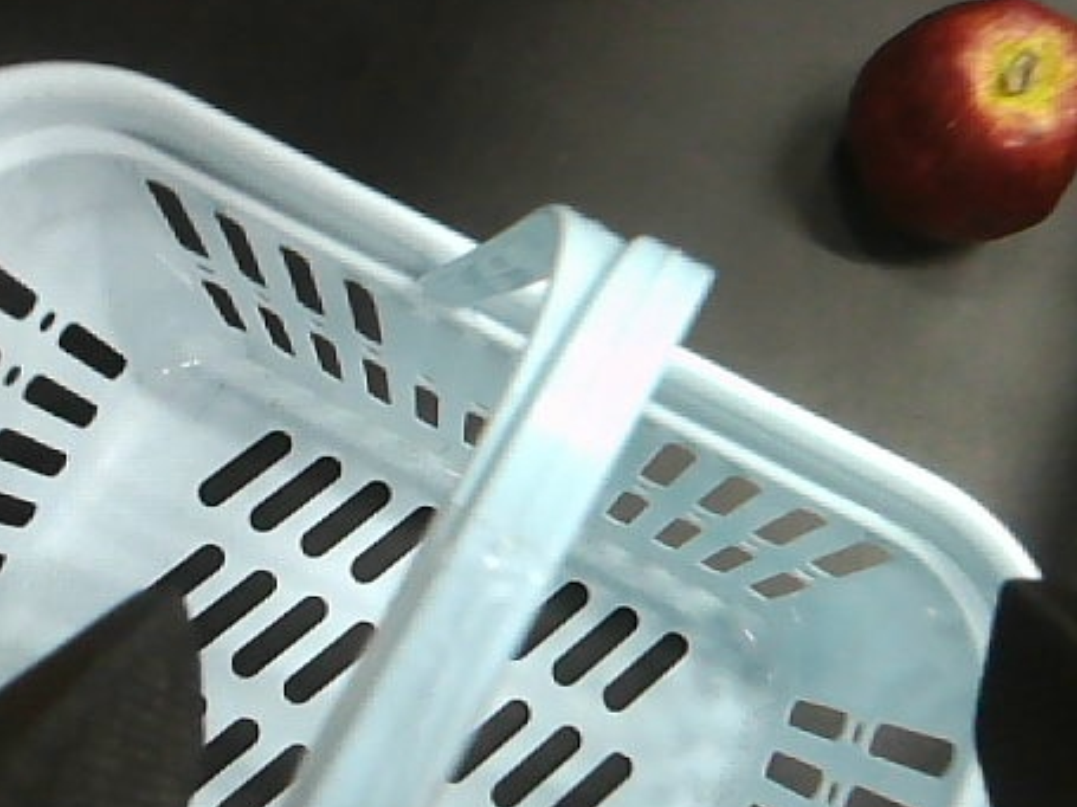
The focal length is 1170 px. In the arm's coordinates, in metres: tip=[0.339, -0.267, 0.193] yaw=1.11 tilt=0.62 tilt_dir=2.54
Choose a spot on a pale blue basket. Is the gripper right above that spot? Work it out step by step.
Pale blue basket: pixel (81, 162)
Spot straight below the gripper: (490, 654)
Error right in the image: about -0.099 m
Error up in the image: about 0.106 m
Image right, in the arm's axes = (cos(yaw), sin(yaw)) = (cos(1.11), sin(1.11)) = (0.445, 0.896)
Image up, in the arm's axes = (-sin(yaw), cos(yaw)) = (-0.896, 0.445)
Move = error right * image right + error up * image up = -0.099 * (0.445, 0.896) + 0.106 * (-0.896, 0.445) = (-0.139, -0.042) m
Goal = tip + move = (0.339, -0.267) + (-0.139, -0.042) = (0.200, -0.309) m
Length of the move = sqrt((-0.139)^2 + (-0.042)^2) = 0.145 m
Lined up (within 0.02 m)? 0.145 >= 0.02, so no
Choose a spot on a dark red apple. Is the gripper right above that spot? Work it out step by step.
Dark red apple: pixel (976, 114)
Spot straight below the gripper: (490, 654)
Error right in the image: about 0.136 m
Error up in the image: about 0.158 m
Image right, in the arm's axes = (cos(yaw), sin(yaw)) = (cos(1.11), sin(1.11)) = (0.445, 0.896)
Image up, in the arm's axes = (-sin(yaw), cos(yaw)) = (-0.896, 0.445)
Move = error right * image right + error up * image up = 0.136 * (0.445, 0.896) + 0.158 * (-0.896, 0.445) = (-0.081, 0.192) m
Goal = tip + move = (0.339, -0.267) + (-0.081, 0.192) = (0.258, -0.075) m
Length of the move = sqrt((-0.081)^2 + 0.192^2) = 0.208 m
Lined up (within 0.02 m)? 0.208 >= 0.02, so no
